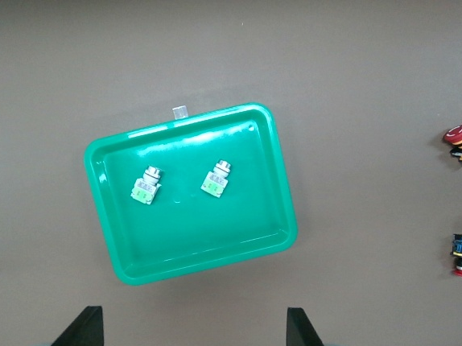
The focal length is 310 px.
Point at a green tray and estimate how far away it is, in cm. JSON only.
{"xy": [191, 231], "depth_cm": 57.4}
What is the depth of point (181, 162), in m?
0.562
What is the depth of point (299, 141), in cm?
56.5
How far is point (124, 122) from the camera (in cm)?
55.2
